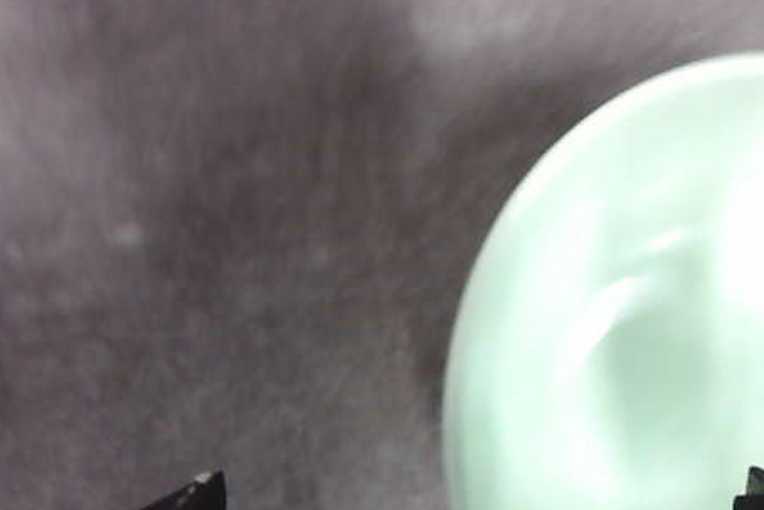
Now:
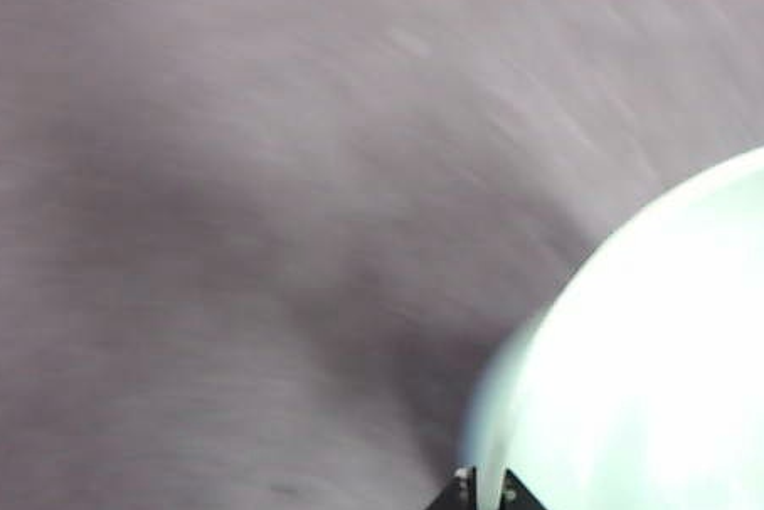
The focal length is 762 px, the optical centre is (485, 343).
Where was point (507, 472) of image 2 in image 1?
moved
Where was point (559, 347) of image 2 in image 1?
moved
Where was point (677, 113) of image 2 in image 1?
out of view
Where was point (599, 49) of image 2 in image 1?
out of view
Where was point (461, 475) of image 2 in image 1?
on the gripper
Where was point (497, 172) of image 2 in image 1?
out of view
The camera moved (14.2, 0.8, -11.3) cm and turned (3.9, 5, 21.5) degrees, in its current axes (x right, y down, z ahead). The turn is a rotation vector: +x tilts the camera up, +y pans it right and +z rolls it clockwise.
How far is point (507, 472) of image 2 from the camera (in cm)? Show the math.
Match in image 1: it moved, so can't triangulate
Depth ≈ 12.7 cm
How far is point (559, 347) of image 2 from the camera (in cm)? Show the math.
Match in image 1: it moved, so can't triangulate
Depth ≈ 14.5 cm
